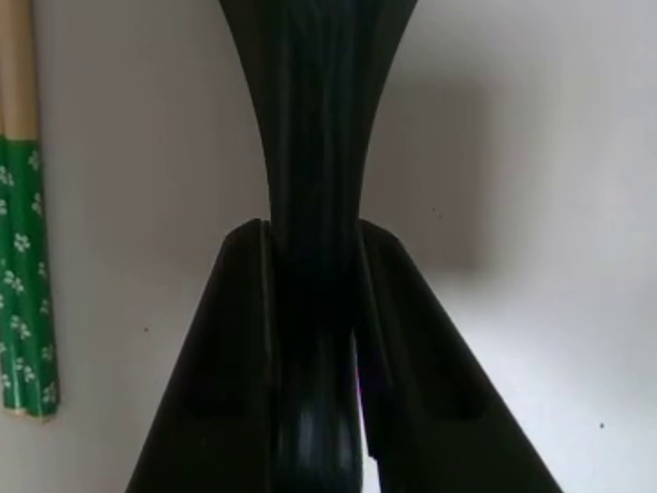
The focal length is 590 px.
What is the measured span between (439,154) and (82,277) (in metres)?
0.105

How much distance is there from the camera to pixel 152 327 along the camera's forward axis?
0.168 m

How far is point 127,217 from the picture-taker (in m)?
0.160

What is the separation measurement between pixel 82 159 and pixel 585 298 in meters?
0.145

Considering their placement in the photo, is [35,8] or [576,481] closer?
[35,8]

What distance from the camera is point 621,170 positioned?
0.539 ft

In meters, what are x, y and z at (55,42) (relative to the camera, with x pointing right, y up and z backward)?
(-0.072, 0.053, -0.147)

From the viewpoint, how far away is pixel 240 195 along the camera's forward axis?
159 millimetres

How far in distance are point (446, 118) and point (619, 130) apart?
46 mm

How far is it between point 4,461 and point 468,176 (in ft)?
0.539

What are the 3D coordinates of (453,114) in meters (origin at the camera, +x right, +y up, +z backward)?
(0.032, 0.034, -0.156)

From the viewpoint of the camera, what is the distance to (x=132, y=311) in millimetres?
166

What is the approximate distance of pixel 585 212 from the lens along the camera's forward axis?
167 mm

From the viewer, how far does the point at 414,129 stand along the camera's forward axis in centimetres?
15.5

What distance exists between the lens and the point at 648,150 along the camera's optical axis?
0.163m

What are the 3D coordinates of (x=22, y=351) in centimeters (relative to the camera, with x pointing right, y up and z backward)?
(-8.6, -2.9, -15.5)

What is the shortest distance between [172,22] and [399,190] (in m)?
0.074

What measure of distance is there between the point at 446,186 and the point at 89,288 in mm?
104

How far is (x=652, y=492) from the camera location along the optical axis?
187mm
